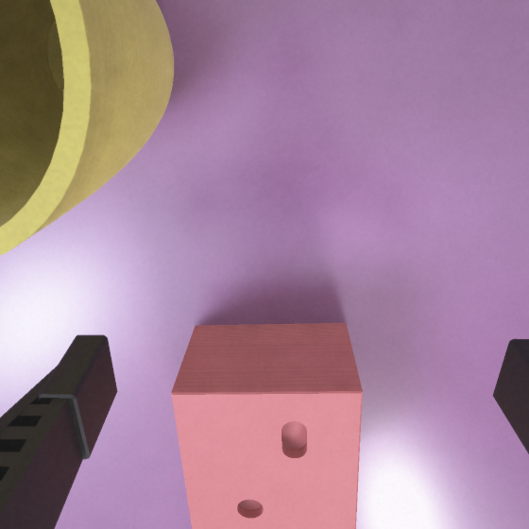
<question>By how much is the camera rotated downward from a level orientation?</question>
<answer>67°</answer>
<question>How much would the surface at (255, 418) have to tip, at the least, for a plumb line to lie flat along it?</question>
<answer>90°</answer>
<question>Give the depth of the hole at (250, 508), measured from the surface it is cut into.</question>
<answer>0.004 metres</answer>
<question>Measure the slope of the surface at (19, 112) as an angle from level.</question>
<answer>78°</answer>
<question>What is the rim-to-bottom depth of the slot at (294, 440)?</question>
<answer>0.004 metres</answer>
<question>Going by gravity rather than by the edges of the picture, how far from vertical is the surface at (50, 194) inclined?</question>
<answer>90°</answer>
